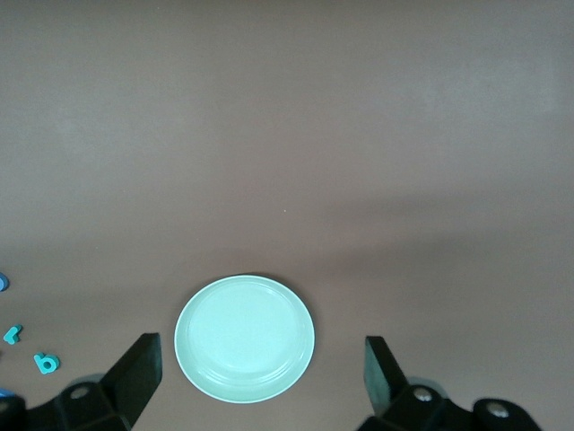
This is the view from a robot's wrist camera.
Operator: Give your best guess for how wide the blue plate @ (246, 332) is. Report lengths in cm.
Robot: about 19.7 cm
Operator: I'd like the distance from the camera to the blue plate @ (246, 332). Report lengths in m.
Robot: about 0.512 m
